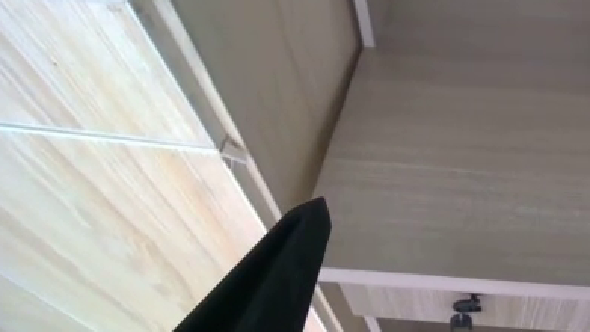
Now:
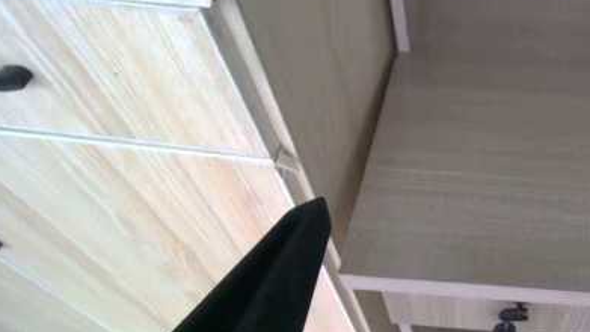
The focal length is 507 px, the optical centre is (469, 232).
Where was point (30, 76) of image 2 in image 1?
out of view
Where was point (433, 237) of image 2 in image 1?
[387, 229]
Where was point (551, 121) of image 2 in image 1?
[511, 115]
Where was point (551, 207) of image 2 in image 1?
[505, 199]
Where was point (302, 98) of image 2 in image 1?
[250, 90]
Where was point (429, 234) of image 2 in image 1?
[383, 226]
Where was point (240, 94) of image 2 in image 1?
[178, 84]
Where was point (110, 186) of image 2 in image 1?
[65, 177]
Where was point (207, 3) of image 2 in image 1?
out of view
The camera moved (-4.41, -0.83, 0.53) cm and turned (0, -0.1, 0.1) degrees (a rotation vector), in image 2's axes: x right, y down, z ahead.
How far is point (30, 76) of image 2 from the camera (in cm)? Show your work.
In image 1: out of view, so can't triangulate
Estimated depth ≈ 34.8 cm
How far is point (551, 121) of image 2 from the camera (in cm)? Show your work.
In image 1: (511, 115)
Lens distortion: small
With the camera's turn undone = (511, 115) rotated by (0, 0.1, -0.1) degrees = (512, 115)
Parallax in x = 512 - 551 = -39 px
Pixels from centre = 512 - 469 = 43 px
Depth = (focal length × move right - pixels from centre × move ahead) / parallax = (507 × (-4.41) - 43 × 0.53) / (-39) = (-2235.87 - 22.79) / (-39) = -2258.66 / (-39) = 57.9 cm
